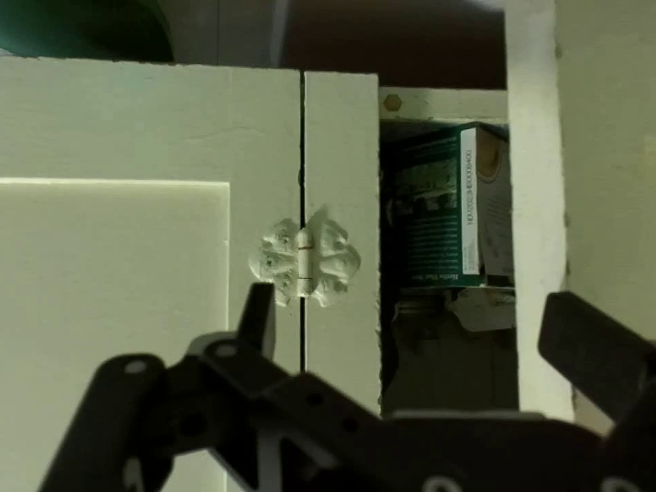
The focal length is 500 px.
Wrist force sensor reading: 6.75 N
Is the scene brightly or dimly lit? Dimly lit
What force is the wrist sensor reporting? 6.75 N
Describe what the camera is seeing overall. The view shows pale painted cabinetry with a panelled door on the left and an open compartment towards the right. Inside the compartment is a mostly dark green package with printing and a white label. Dark gripper parts cover much of the bottom of the view.
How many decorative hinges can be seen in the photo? One
I want the depth gap: how far behind the green box at 433,206 is pixel 190,33? Reply in plain English. The gap is 0.27 m.
Estimate the camera's range to pixel 9,246. Reply in plain English. That's 0.28 m.
